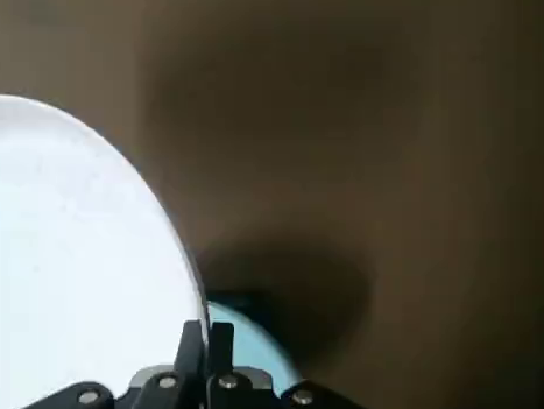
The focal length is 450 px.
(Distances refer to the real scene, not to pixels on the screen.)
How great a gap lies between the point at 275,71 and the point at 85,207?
0.269m

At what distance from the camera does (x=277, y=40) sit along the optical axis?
382mm

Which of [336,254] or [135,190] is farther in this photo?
[336,254]

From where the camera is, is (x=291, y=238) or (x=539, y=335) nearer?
(x=291, y=238)

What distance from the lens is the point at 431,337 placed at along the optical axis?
54.5cm

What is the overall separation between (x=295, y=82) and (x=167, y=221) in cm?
28.2

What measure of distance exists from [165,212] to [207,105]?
252mm

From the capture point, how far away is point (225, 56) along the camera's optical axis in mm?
372

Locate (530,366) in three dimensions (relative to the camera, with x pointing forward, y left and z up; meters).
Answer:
(0.613, -0.330, -0.207)

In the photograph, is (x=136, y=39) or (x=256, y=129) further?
(x=256, y=129)

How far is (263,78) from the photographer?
38.8 centimetres

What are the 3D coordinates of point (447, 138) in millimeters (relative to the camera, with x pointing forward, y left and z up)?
(465, -176, 67)

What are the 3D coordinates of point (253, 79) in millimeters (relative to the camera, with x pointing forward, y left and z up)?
(386, 16, 108)

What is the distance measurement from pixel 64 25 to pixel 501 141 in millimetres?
433

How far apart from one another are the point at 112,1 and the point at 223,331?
29.3 cm

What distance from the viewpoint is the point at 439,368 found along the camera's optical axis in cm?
56.5

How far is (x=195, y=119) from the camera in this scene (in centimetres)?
38.1

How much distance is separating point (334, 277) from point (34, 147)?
36.8 centimetres

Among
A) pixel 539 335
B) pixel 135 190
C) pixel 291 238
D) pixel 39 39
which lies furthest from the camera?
pixel 539 335

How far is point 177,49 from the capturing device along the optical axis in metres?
0.358

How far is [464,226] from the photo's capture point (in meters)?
0.507

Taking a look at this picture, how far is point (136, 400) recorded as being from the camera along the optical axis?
4.05 inches

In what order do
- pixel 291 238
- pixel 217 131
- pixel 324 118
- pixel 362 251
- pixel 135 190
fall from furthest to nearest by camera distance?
pixel 362 251
pixel 291 238
pixel 324 118
pixel 217 131
pixel 135 190
